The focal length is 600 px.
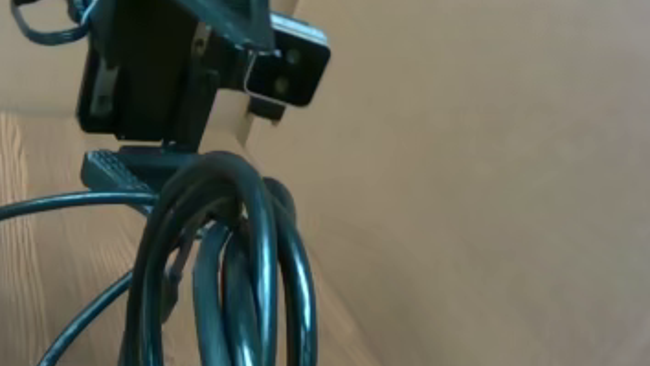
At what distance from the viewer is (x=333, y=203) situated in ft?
2.788

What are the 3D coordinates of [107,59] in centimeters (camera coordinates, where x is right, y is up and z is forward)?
(-10.7, 6.0, 28.3)

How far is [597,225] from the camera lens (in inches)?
21.05

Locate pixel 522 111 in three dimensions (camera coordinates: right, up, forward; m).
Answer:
(0.190, 0.070, 0.605)

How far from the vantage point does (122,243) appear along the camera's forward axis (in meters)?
0.742

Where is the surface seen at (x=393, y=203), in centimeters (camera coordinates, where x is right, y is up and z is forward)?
(8.2, -2.5, 74.8)

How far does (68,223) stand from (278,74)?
0.511 m

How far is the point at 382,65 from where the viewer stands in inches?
30.85

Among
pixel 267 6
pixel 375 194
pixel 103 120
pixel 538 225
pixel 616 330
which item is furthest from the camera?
pixel 375 194

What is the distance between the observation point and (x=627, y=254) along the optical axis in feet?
1.683

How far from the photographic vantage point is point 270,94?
0.342m

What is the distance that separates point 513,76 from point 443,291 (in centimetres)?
23.8

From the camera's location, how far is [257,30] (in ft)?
0.786

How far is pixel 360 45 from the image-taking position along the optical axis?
82.4 centimetres

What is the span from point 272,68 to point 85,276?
0.450 meters

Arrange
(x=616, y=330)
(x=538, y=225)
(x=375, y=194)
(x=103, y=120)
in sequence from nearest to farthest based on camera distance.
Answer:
1. (x=103, y=120)
2. (x=616, y=330)
3. (x=538, y=225)
4. (x=375, y=194)

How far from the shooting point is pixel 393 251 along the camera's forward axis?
2.433ft

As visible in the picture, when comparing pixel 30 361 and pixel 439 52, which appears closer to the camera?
pixel 30 361

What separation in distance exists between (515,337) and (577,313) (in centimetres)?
7.0

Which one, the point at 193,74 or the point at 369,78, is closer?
the point at 193,74

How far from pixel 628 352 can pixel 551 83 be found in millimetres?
243

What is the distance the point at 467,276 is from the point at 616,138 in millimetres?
203
